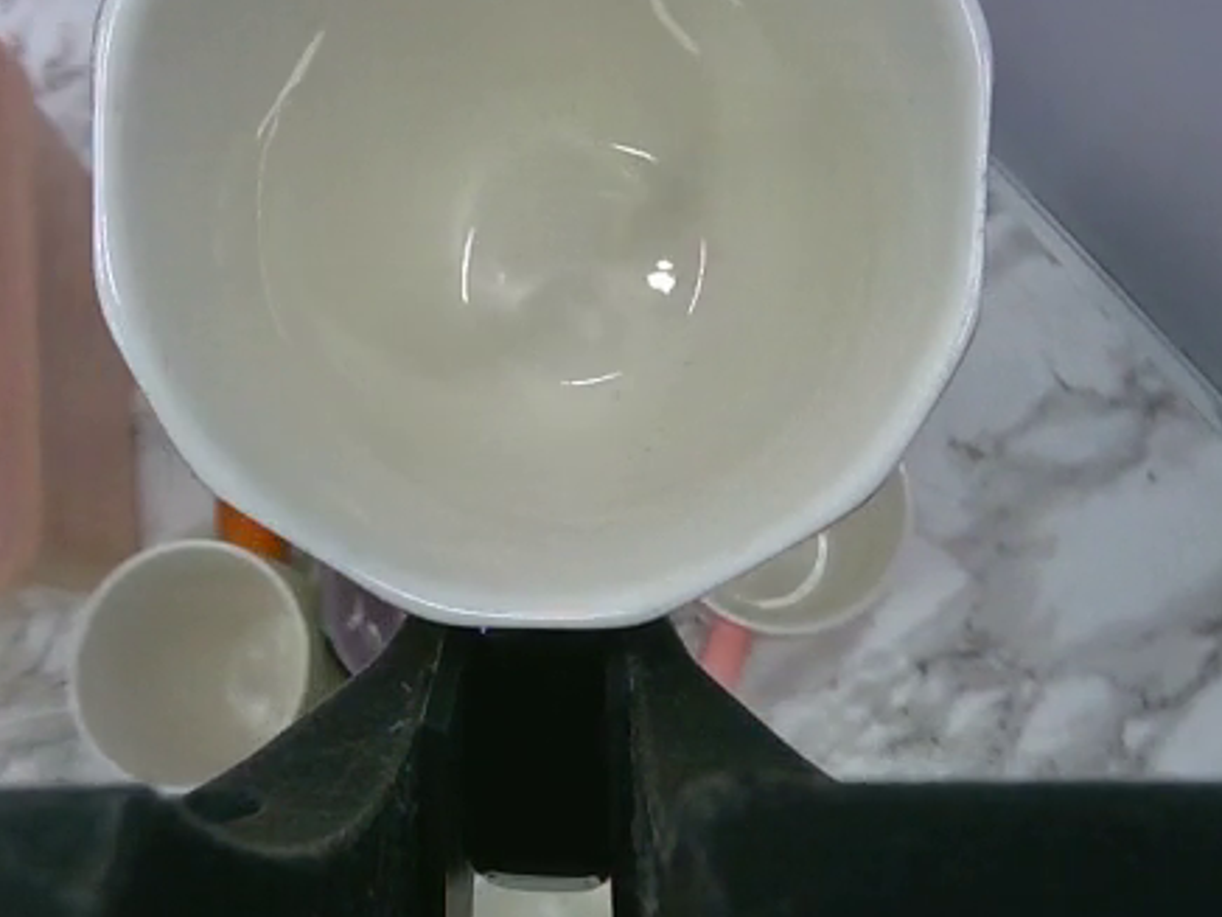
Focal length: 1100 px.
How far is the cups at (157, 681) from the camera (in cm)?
35.4
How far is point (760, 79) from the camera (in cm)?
11.5
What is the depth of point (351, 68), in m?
0.11
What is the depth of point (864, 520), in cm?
44.9
